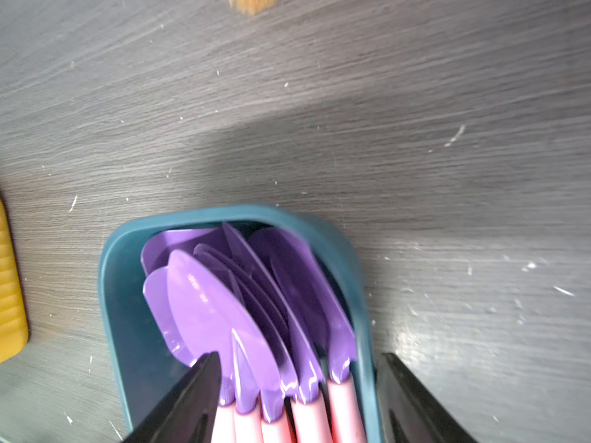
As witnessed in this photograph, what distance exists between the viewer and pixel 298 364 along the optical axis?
0.121 m

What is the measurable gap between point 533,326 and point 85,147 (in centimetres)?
36.9

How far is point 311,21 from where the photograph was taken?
14.7 centimetres

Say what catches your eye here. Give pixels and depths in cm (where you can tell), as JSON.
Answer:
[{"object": "purple shovels", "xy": [207, 307]}, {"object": "teal box", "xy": [122, 307], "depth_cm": 15.2}]

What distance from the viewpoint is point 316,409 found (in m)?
0.126

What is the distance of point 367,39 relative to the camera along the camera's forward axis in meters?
0.137

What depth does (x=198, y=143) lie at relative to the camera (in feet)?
0.632

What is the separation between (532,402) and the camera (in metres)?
0.131

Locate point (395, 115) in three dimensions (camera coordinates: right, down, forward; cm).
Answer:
(5.6, -5.5, 13.7)

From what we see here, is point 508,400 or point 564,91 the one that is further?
point 508,400

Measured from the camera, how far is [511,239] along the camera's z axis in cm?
12.4

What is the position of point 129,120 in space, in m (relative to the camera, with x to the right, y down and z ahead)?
(-0.142, -0.081, 0.218)

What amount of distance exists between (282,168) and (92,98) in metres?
0.200

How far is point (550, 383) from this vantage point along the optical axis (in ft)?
0.413

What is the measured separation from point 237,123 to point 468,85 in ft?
0.456

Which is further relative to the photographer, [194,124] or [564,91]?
[194,124]

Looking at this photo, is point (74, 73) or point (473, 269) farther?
point (74, 73)

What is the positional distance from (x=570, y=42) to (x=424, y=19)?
0.063m
